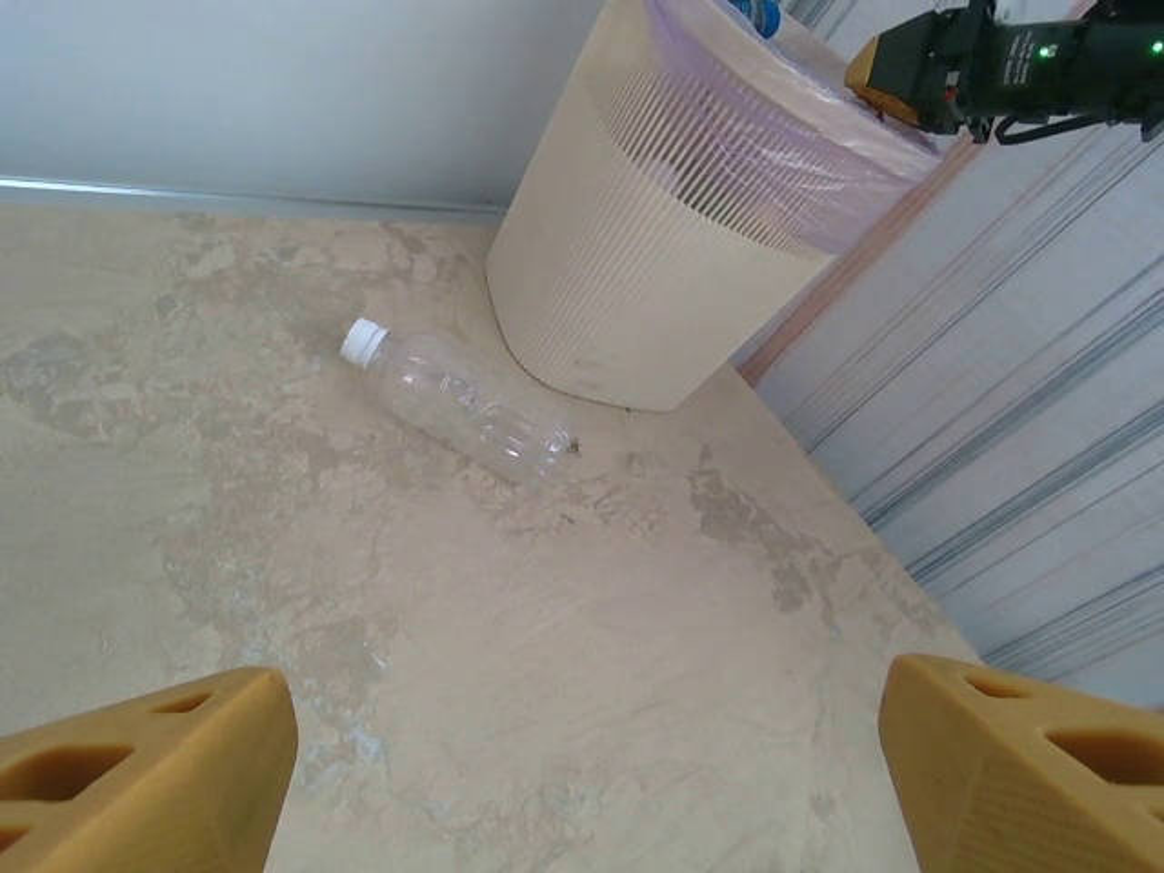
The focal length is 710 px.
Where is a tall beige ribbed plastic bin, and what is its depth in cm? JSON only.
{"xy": [704, 171], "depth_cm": 45.8}
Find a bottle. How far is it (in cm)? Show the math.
Pixel: (450, 391)
Edges: (348, 333), (562, 456)
Apparent size = sqrt((562 - 348)**2 + (456 - 333)**2) = 247 px
True size ~ 16.6 cm
Depth = focal length * true size / apparent size = 710 * 16.6 / 247 = 47.7 cm
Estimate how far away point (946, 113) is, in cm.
46.3
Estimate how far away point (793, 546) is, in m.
0.645
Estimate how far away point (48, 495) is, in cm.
34.1
